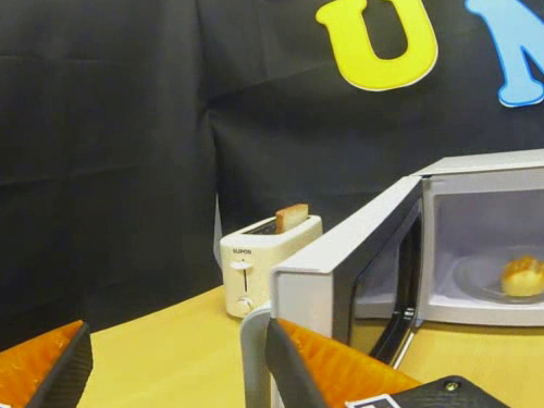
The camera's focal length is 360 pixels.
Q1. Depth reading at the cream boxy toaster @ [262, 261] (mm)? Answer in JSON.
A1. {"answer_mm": 544}

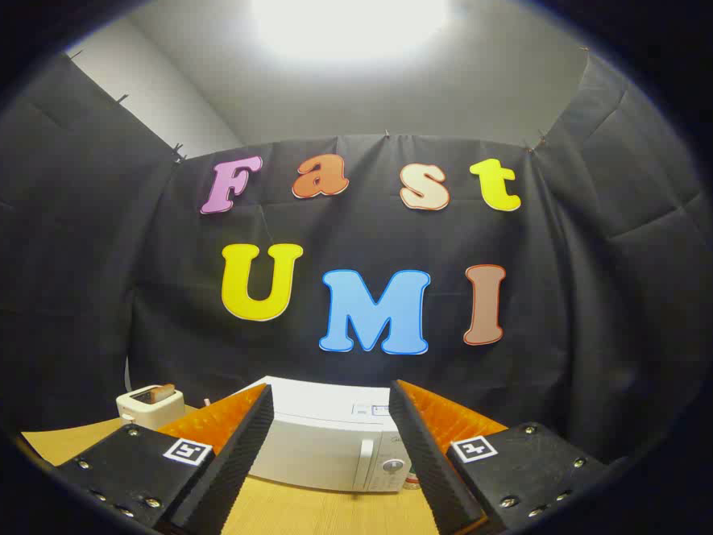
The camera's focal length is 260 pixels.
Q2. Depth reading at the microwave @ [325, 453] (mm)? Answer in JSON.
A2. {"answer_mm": 355}

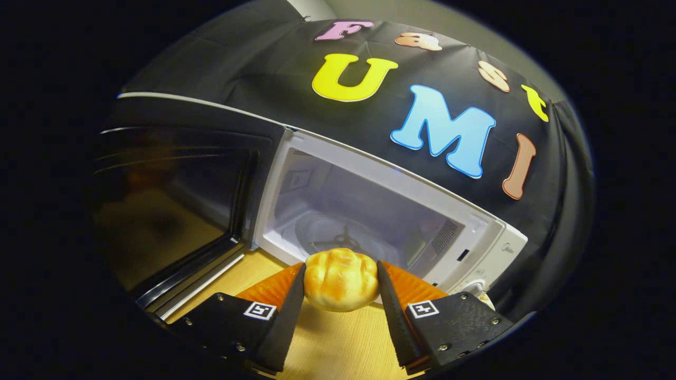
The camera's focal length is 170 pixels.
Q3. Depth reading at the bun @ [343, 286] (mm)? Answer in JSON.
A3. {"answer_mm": 108}

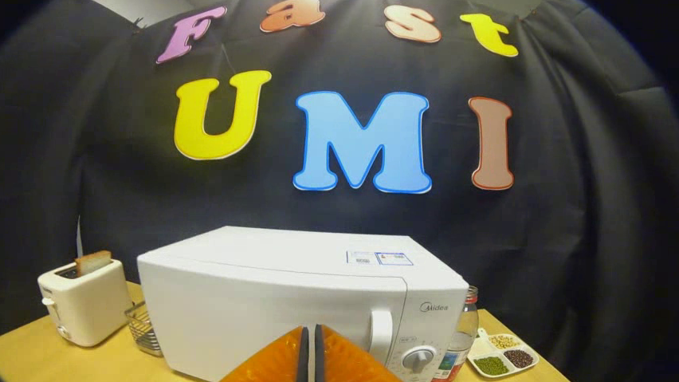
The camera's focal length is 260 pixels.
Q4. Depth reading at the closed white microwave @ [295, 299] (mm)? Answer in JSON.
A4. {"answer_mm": 230}

